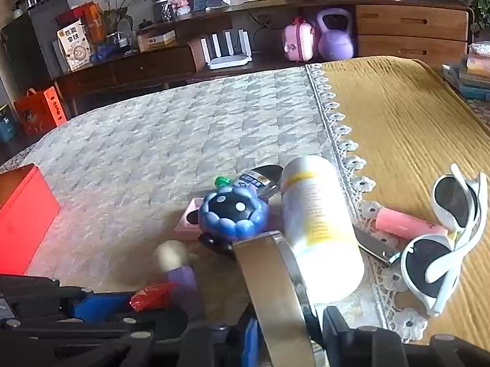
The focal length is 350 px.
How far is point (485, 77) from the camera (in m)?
0.408
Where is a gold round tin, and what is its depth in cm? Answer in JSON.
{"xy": [275, 305], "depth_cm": 12.3}
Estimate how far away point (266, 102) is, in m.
0.460
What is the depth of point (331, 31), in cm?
143.2
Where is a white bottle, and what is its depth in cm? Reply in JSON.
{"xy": [318, 224], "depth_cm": 20.7}
